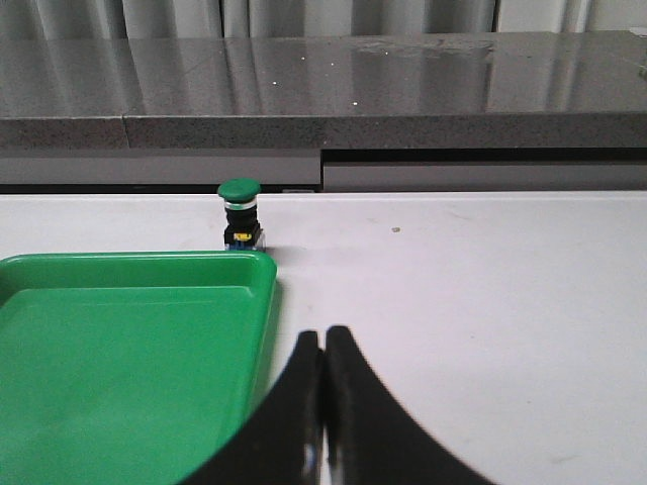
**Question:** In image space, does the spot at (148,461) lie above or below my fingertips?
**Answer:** below

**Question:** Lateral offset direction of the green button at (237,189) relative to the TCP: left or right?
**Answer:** left

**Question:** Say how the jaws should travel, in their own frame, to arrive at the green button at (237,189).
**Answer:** left: 3.1 inches, down: 1.9 inches, forward: 12.7 inches

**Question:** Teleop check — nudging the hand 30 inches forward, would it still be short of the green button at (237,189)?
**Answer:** no

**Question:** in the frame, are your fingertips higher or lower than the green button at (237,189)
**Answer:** lower

